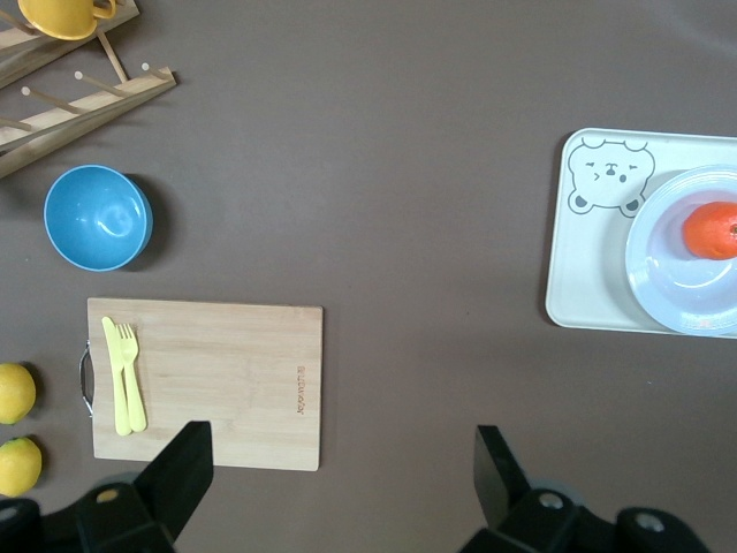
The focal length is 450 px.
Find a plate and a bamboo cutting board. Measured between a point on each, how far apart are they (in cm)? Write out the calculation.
Plate: pixel (686, 290), depth ≈ 60.7 cm
Bamboo cutting board: pixel (234, 365), depth ≈ 62.4 cm
Difference across the image ≈ 63.3 cm
Depth difference = 62.4 − 60.7 = 1.7 cm
Straight-line distance = √(difference across the image² + depth difference²) = √(63.3² + 1.7²) = 63.3 cm
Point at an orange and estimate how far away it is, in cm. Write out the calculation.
Location: (709, 227)
Opposite edges: (709, 203), (709, 258)
Span in pixels = 258 − 203 = 55 px
True span ≈ 7.1 cm
Depth = focal length × true span ÷ span in pixels = 450 × 7.1 ÷ 55 = 58.1 cm
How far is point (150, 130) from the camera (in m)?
0.602
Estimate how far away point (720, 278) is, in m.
0.604
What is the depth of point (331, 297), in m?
0.622
